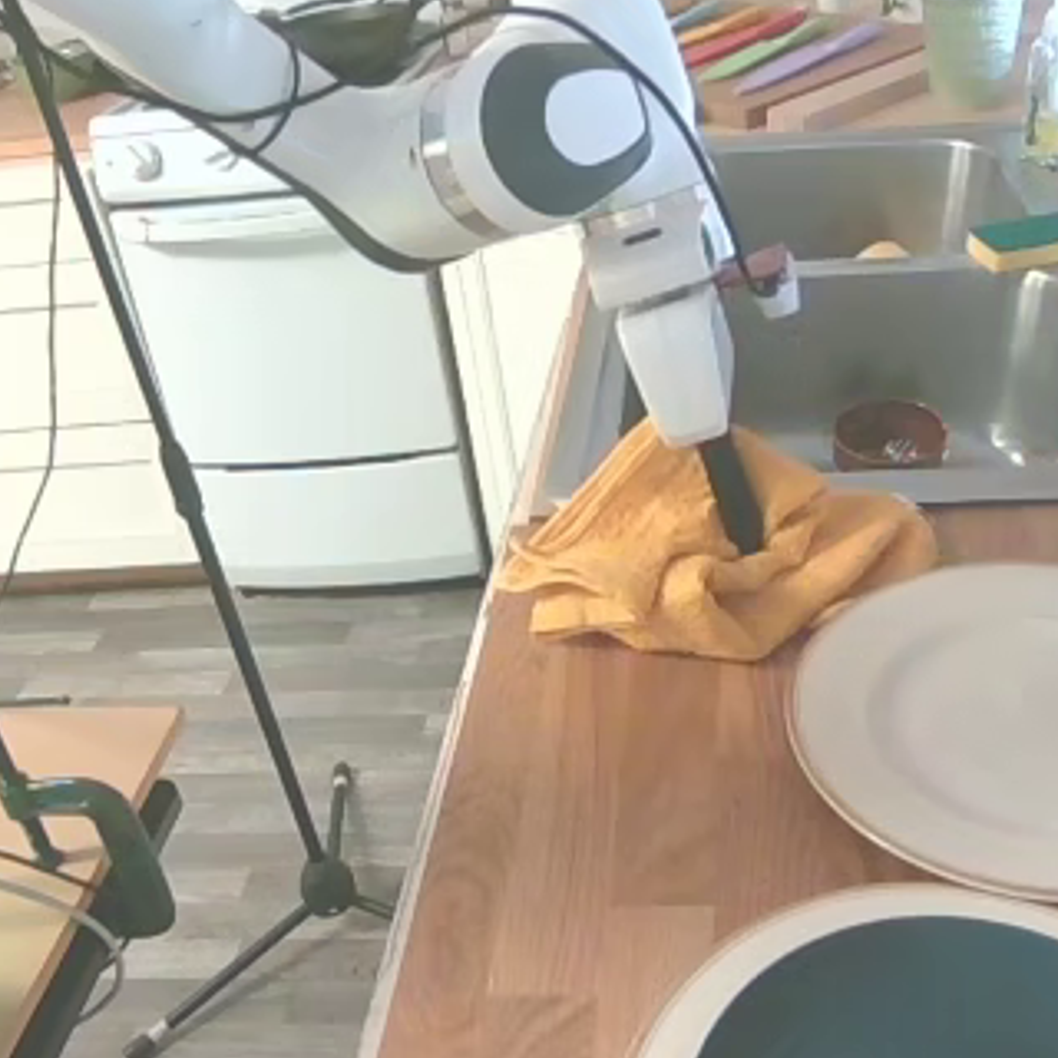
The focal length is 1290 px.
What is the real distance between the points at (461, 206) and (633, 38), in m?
0.133
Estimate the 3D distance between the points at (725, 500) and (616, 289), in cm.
16.9
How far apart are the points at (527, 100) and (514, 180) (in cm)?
3.8
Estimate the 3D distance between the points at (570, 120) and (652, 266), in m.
0.087
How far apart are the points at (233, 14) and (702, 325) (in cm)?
27.7
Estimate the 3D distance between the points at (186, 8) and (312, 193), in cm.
17.5
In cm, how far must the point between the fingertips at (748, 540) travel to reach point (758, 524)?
1.9
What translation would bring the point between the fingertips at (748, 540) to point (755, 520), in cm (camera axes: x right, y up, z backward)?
0.2, 1.3, 1.6
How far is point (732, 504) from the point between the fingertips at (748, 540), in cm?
3.3
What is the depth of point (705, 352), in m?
0.674
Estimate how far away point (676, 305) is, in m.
0.679
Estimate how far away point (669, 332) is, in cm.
67.6
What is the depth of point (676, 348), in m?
0.676
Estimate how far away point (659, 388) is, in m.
0.682
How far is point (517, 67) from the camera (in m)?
0.625
